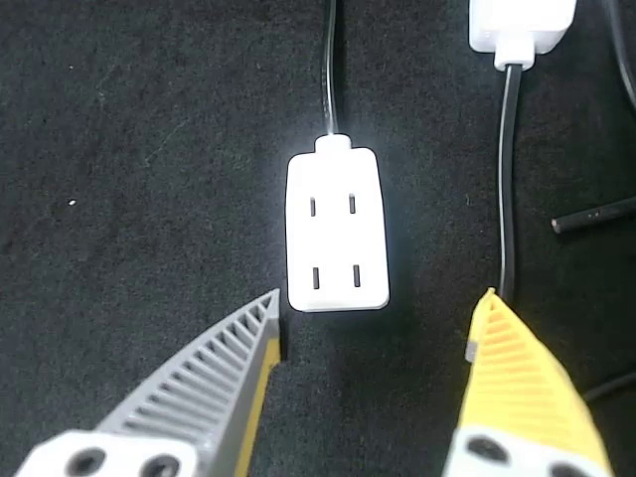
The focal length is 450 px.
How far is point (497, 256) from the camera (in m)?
0.143
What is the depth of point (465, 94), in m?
0.152
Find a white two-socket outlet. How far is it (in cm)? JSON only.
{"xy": [334, 211], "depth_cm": 13.3}
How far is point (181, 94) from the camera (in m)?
0.165
